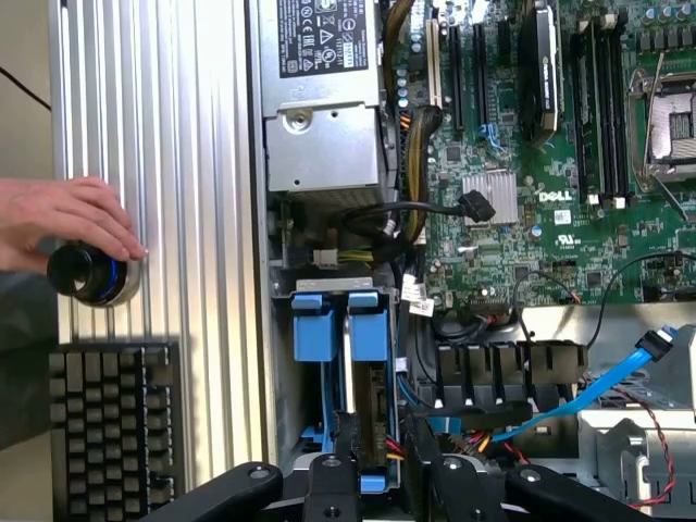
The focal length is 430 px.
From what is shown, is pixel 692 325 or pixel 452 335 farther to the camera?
pixel 452 335

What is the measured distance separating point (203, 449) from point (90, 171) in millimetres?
311

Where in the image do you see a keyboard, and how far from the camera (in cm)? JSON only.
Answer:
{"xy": [110, 425], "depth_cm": 39.8}

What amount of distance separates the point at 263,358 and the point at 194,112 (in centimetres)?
30.6

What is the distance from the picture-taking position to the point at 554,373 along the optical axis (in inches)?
11.45

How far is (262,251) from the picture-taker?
0.790 feet

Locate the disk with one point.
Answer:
(361, 408)

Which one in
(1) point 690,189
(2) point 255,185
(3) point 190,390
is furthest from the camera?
(3) point 190,390

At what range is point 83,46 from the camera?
451 millimetres

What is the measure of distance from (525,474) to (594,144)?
320 mm

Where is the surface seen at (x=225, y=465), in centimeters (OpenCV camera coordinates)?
(-12.1, 19.9, 42.3)

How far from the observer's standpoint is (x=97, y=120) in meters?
0.446

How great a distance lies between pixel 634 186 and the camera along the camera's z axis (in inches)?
13.96

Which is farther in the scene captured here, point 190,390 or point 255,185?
point 190,390

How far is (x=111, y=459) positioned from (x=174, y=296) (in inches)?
6.42

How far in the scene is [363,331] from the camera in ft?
0.809

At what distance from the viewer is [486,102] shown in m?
0.363

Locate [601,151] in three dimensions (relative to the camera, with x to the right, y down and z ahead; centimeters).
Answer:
(20.8, -9.3, 34.6)

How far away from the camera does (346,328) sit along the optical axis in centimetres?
25.5
